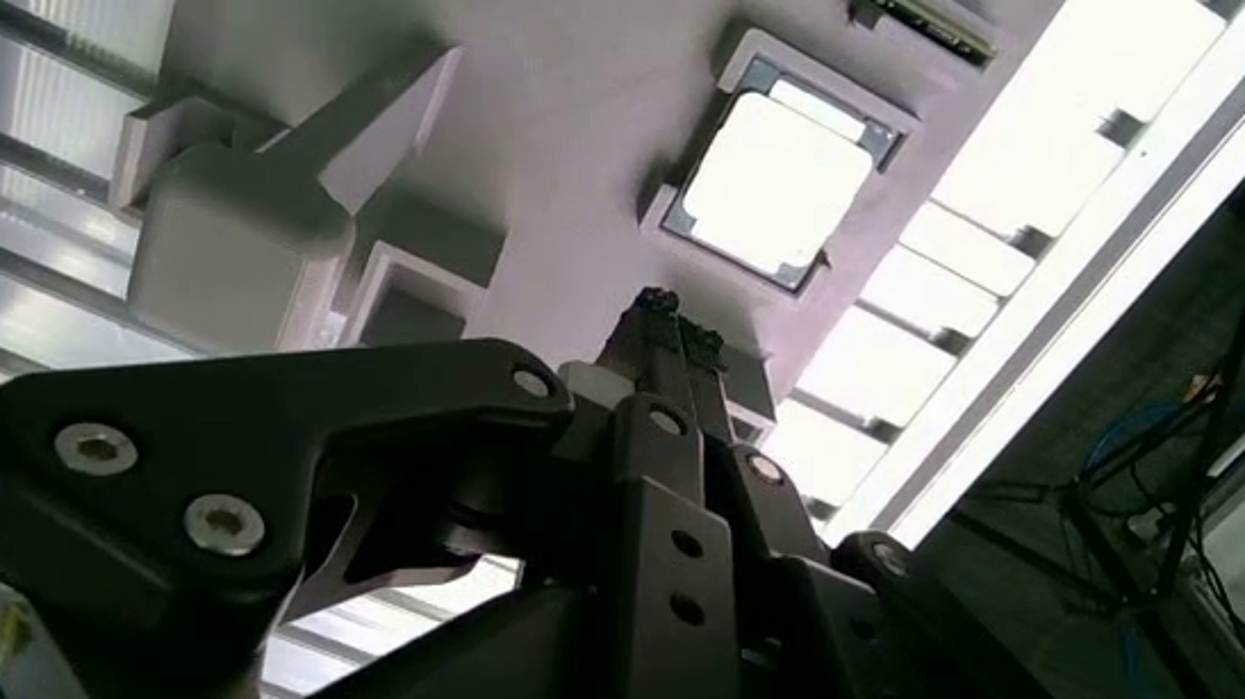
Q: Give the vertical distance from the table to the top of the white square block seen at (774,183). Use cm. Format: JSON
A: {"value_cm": 2.0}
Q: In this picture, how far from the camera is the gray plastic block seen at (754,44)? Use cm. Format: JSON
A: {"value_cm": 23.8}
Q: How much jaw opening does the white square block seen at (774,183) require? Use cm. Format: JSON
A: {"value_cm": 4.3}
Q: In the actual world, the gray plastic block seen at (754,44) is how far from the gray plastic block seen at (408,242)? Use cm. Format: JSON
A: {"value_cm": 10.7}
